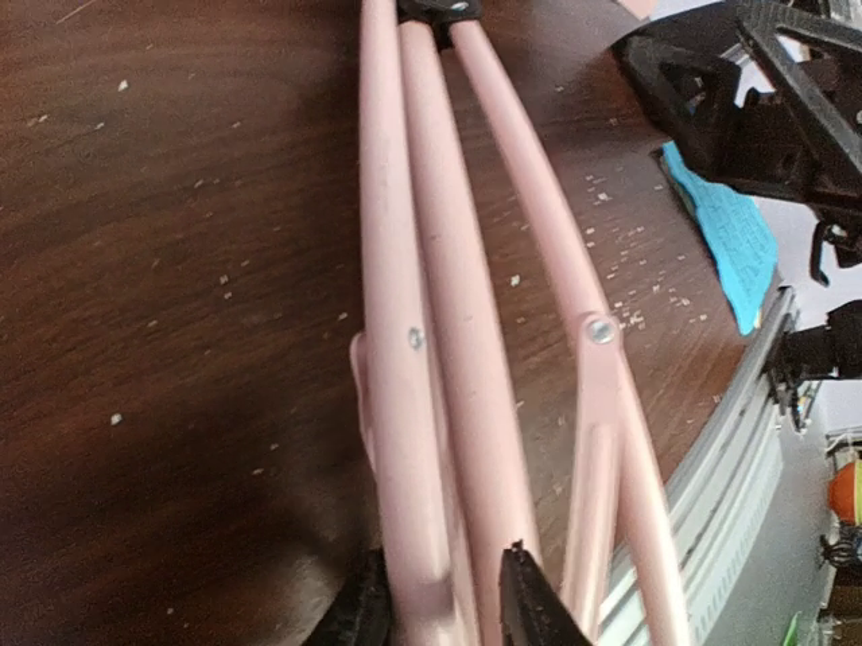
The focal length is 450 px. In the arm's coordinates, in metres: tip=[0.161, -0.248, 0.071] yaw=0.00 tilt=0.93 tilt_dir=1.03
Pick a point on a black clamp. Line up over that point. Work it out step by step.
Black clamp: pixel (441, 14)
Going straight down, the gripper lands at: (448, 567)
Gap right in the picture ~ 0.001 m
Gap up in the picture ~ 0.200 m
Picture right, in the arm's axes = (cos(yaw), sin(yaw)) = (cos(0.00), sin(0.00)) = (1.000, 0.000)
Picture up, in the arm's axes = (-sin(yaw), cos(yaw)) = (0.000, 1.000)
Move = gap right * picture right + gap up * picture up = 0.001 * (1.000, 0.000) + 0.200 * (0.000, 1.000) = (0.001, 0.200) m
New position = tip + move = (0.161, -0.248) + (0.001, 0.200) = (0.162, -0.048) m
Length of the move = sqrt(0.001**2 + 0.200**2) = 0.200 m
Lined up before moving (within 0.02 m)? 0.200 >= 0.02, so no
